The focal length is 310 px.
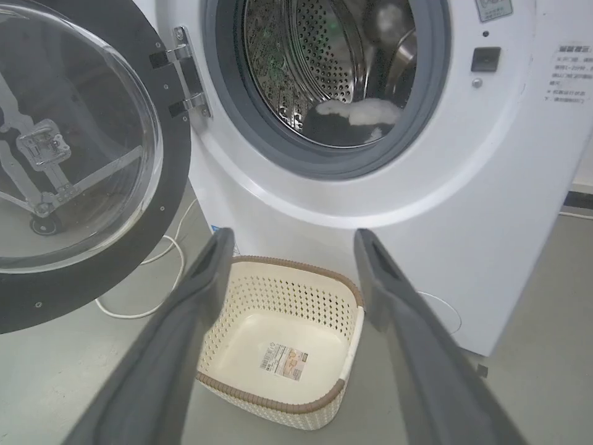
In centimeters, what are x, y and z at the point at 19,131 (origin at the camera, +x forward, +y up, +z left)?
(29.8, 9.6, 29.2)

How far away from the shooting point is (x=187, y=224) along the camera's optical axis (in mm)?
1004

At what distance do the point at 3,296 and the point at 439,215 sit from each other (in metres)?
0.54

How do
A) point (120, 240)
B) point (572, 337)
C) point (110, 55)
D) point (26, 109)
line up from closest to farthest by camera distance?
point (26, 109)
point (110, 55)
point (120, 240)
point (572, 337)

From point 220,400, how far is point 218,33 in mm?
608

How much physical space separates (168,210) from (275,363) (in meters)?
0.35

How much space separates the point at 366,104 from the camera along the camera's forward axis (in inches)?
22.73

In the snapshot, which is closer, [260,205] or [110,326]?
[260,205]

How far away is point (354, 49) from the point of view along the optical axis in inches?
27.49

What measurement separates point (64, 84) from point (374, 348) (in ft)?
2.04

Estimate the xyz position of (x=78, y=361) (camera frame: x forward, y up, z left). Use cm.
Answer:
(64.8, -31.3, 48.9)

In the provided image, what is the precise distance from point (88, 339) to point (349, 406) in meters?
0.61

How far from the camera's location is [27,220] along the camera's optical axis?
32.8 cm

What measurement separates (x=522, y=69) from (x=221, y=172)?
47.0 centimetres

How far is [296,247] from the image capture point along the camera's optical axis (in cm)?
59.8

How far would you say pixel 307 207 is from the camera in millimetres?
534

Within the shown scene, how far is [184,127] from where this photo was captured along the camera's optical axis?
1.631ft

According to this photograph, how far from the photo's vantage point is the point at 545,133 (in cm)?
28.2

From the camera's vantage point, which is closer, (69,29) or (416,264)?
(69,29)

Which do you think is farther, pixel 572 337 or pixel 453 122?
pixel 572 337

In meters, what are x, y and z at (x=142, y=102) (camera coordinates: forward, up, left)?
(0.377, 0.153, 0.198)

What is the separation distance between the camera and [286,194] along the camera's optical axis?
0.55m

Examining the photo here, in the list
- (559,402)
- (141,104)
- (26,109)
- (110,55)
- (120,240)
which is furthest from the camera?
(559,402)
